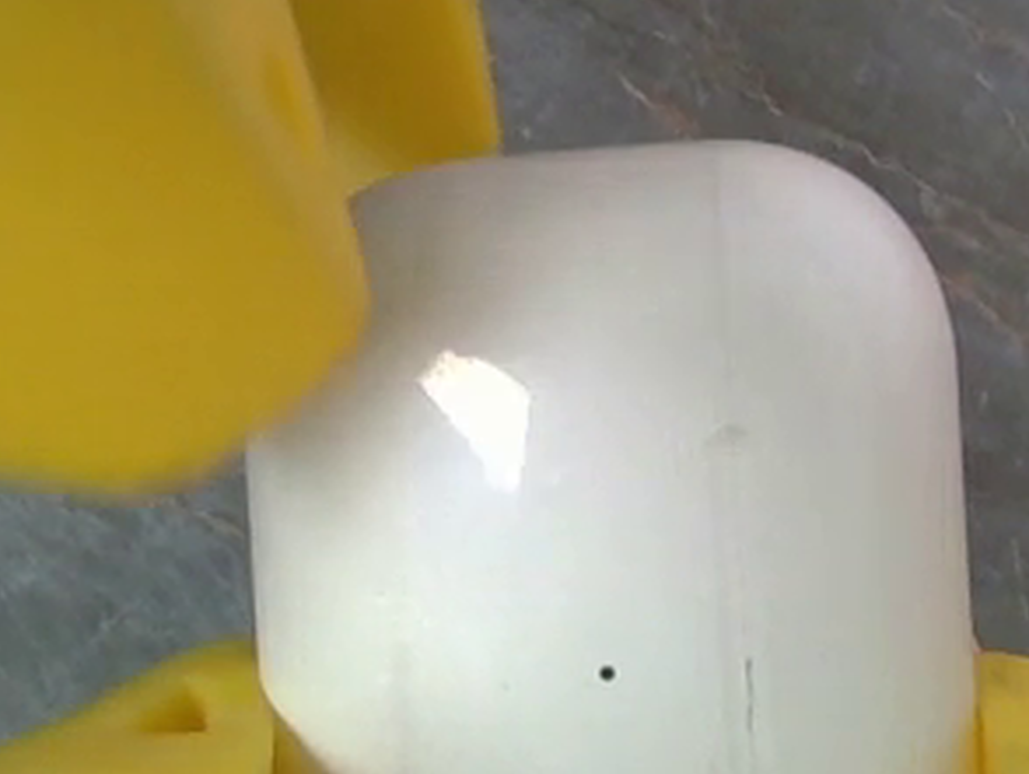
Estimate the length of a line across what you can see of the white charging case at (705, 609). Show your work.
Real size ≈ 4.2 cm
Edges: (256, 635), (969, 595)
Size in pixels = √((969 - 256)² + (635 - 595)²) = 714 px
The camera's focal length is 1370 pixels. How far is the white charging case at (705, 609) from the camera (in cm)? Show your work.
Depth = focal length × real size / size in pixels = 1370 × 4.2 / 714 = 8.1 cm
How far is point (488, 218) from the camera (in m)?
0.080
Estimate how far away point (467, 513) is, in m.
0.077
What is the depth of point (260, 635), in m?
0.081
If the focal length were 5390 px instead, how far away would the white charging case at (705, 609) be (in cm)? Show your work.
Depth = focal length × real size / size in pixels = 5390 × 4.2 / 714 = 31.7 cm
